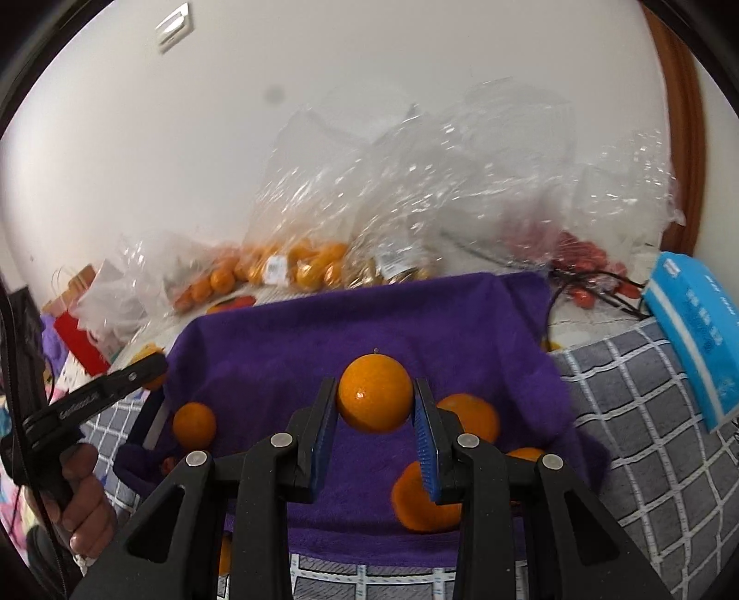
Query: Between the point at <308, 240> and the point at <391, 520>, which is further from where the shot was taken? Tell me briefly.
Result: The point at <308, 240> is further.
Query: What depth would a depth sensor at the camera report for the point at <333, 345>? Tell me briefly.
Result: About 10.0 inches.
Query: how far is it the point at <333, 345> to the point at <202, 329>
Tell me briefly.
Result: Straight line: 6.3 inches.
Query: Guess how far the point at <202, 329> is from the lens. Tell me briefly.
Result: Roughly 11.0 inches.
